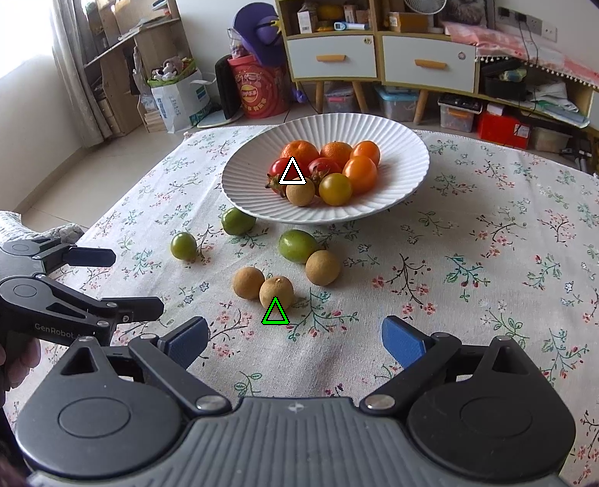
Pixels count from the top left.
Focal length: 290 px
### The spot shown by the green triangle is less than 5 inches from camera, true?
no

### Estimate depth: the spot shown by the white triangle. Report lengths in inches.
10.1

